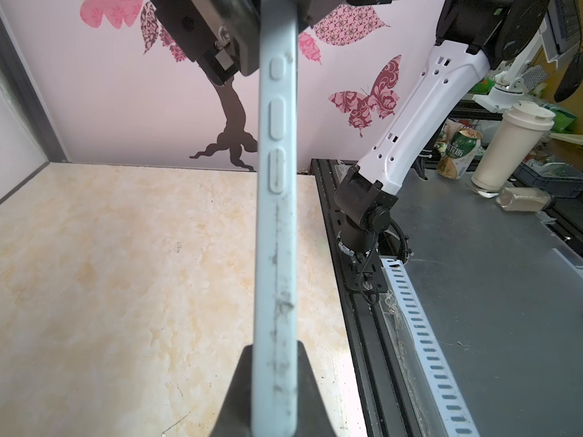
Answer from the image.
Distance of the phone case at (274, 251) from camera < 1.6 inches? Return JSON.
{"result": false}
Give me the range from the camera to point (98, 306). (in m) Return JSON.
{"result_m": 0.380}
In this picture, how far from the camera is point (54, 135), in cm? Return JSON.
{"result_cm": 65.3}
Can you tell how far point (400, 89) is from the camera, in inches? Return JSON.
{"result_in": 26.0}
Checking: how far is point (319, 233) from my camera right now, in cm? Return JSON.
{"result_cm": 54.9}
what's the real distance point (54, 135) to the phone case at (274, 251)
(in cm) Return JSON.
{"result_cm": 90.6}
